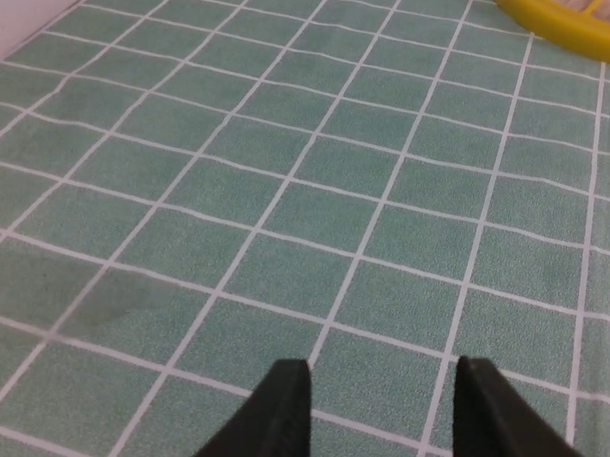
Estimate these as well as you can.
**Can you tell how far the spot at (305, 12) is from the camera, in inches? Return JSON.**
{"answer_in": 18.7}

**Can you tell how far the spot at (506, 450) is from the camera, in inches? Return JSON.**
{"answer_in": 3.3}

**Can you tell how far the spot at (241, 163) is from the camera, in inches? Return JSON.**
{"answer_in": 14.0}

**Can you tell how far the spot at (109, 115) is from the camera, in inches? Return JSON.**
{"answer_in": 15.1}

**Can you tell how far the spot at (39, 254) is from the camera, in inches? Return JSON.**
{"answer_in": 12.1}

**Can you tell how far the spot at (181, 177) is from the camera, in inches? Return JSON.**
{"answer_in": 13.6}

